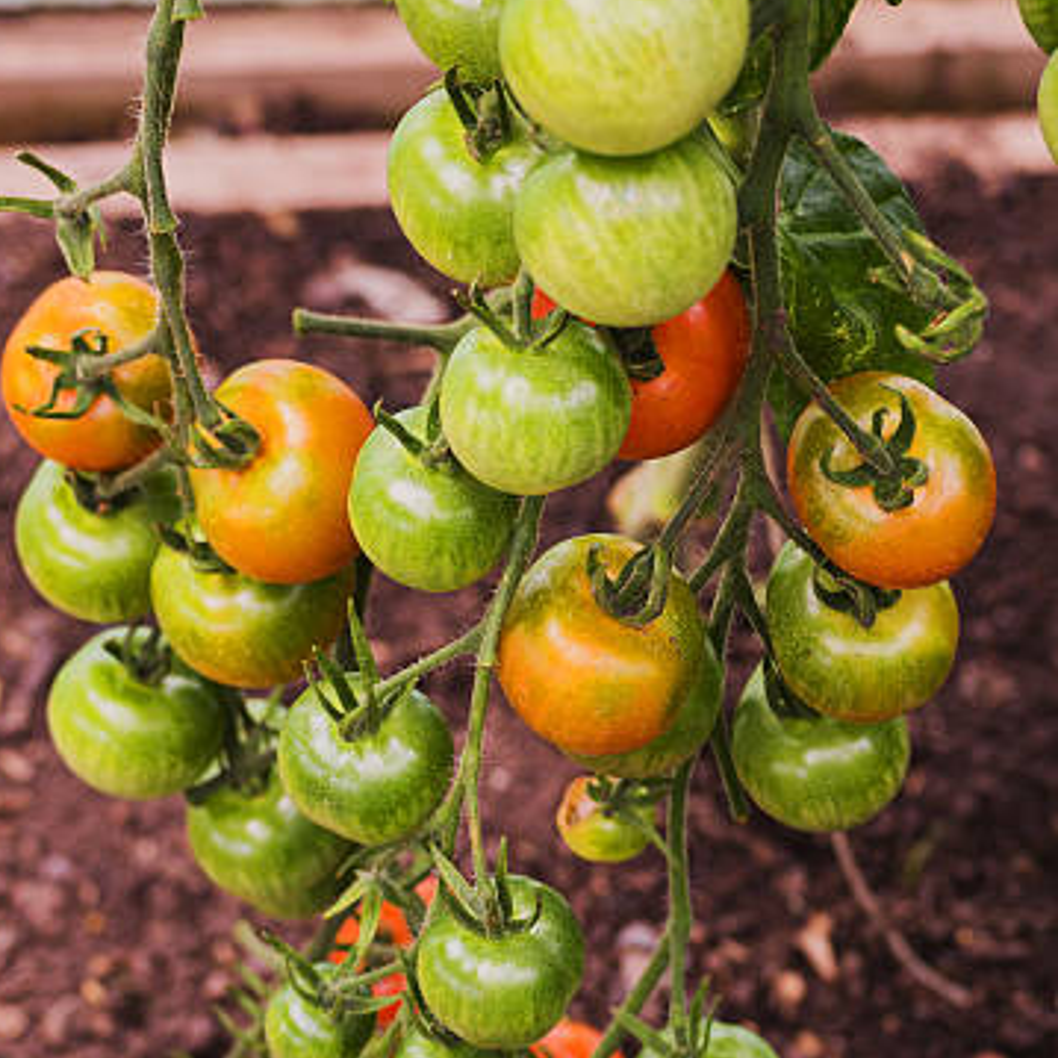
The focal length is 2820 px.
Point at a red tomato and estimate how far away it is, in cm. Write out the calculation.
Pixel: (287, 473)
Endpoints: (269, 582), (302, 361)
Size in pixels = √((302 - 269)² + (582 - 361)²) = 223 px
Real size ≈ 3.4 cm
Distance from the camera = focal length × real size / size in pixels = 2820 × 3.4 / 223 = 43.0 cm
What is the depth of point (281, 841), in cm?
47.6
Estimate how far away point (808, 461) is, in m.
0.407
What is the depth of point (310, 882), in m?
0.482
